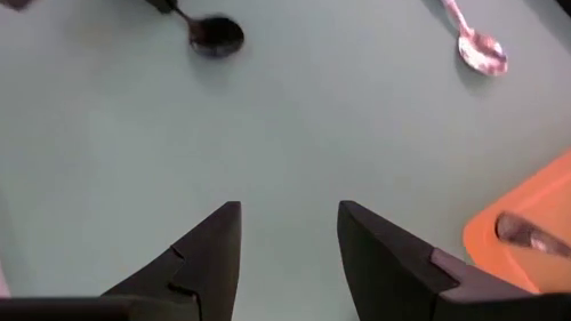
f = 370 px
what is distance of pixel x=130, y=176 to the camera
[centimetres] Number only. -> 28.3
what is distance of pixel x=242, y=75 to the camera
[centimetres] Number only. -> 30.0
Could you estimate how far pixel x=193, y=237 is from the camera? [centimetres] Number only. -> 8.0
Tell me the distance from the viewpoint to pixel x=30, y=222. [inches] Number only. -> 10.8
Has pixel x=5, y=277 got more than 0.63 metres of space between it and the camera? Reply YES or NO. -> NO.
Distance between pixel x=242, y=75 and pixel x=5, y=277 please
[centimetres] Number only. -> 23.9
